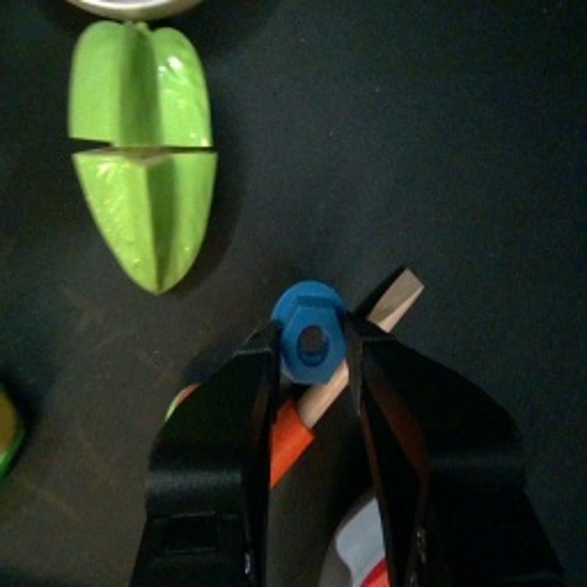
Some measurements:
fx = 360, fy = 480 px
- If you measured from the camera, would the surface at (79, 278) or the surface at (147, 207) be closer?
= surface at (147, 207)
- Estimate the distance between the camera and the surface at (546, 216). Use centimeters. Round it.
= 18
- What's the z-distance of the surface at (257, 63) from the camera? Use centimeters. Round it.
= 15
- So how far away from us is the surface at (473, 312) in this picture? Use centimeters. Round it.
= 18
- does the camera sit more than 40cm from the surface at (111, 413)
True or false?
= false
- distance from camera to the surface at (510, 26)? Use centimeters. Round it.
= 16
